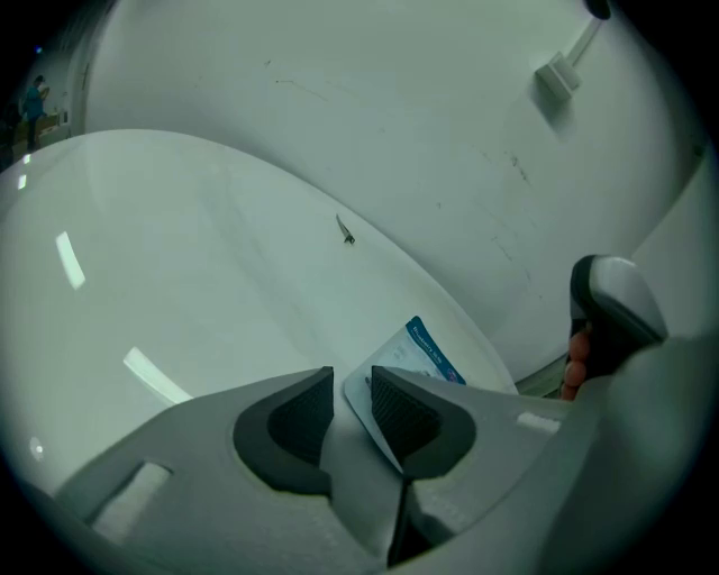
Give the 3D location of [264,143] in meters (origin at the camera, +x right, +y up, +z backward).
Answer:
(-0.218, 0.338, -0.298)

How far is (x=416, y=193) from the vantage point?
0.326m

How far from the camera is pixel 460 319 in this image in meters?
0.340

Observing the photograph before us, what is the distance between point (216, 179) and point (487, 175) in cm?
48.3

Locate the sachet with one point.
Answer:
(422, 348)

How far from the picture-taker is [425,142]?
26.1cm

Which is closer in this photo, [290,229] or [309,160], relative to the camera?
[290,229]

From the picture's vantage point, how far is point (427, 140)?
25.9 cm

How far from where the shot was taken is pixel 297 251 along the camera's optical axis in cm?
18.2

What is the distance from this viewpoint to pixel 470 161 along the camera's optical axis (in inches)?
10.27

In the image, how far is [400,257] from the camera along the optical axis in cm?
34.8

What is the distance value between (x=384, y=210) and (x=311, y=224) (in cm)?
20.0

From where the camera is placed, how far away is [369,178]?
324 mm

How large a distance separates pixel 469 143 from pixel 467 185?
0.089 meters

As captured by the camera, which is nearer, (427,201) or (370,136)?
(370,136)

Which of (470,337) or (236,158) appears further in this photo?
(470,337)

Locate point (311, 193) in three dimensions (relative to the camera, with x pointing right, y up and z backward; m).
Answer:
(-0.085, 0.173, -0.288)

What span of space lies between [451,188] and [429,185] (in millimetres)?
47
